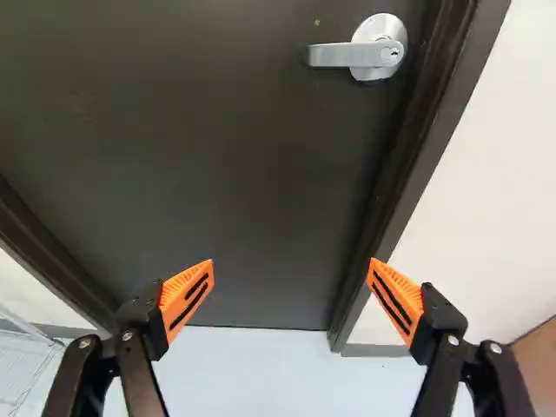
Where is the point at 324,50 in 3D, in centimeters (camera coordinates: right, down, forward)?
(5.0, -21.6, 26.5)

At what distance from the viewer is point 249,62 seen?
1.071 feet

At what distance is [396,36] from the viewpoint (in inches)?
11.46

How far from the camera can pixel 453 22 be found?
9.67 inches

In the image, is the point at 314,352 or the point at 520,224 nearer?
the point at 520,224

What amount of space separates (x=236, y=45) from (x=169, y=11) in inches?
4.02

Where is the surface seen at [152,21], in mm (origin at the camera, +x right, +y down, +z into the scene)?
(-198, -293, 298)

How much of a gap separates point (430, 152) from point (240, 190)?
1.213 feet

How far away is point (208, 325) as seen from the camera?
90.9cm

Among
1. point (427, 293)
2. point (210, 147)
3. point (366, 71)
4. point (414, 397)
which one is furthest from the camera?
point (414, 397)

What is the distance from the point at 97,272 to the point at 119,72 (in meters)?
0.68

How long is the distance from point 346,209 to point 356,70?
0.920 ft

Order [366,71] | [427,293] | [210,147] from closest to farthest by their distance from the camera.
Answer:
[427,293]
[366,71]
[210,147]

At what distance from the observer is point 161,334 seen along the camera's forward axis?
0.12m

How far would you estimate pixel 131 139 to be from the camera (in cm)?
41.4

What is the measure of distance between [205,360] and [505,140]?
106.4 centimetres

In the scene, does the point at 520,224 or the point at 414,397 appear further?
the point at 414,397

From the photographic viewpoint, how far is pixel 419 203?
0.41 metres

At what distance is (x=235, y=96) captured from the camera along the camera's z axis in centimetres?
35.9

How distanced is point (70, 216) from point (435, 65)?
0.86 metres

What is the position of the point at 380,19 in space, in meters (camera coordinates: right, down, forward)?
(0.133, -0.280, 0.284)

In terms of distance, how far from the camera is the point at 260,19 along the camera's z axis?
0.29 m
